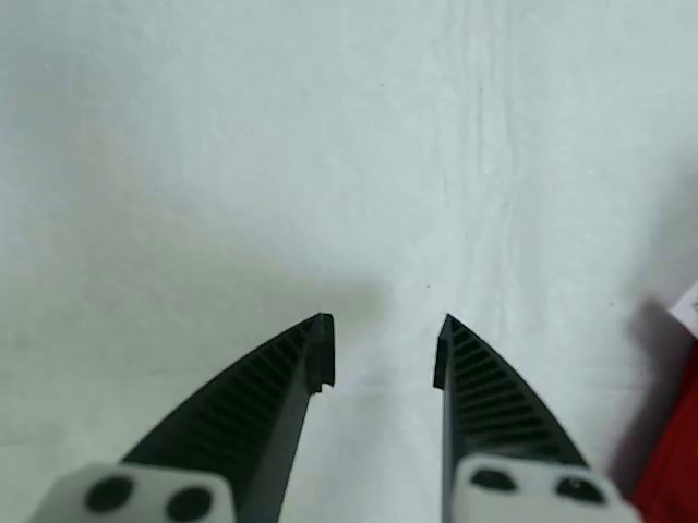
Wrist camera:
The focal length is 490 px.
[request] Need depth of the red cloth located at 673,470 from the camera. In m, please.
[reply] I'd estimate 0.149 m.
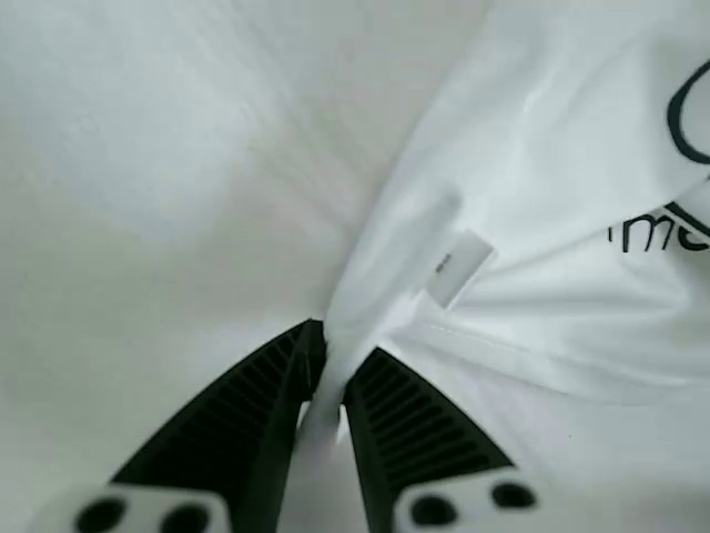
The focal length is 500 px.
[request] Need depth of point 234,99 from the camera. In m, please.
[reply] I'd estimate 0.156 m.
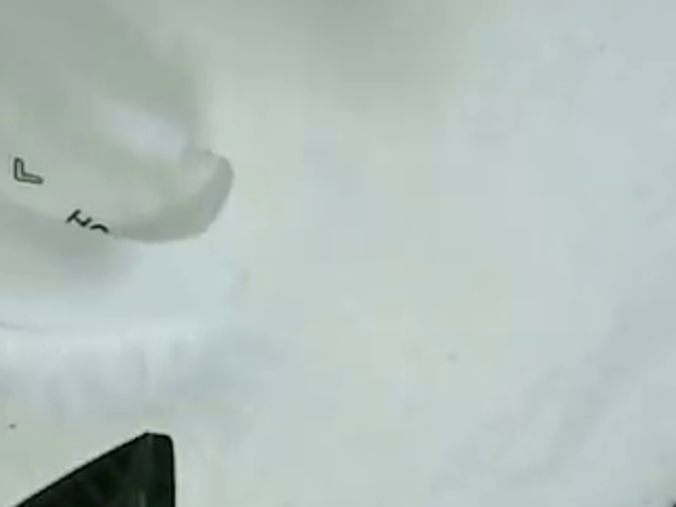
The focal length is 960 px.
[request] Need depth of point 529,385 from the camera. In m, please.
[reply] I'd estimate 0.196 m.
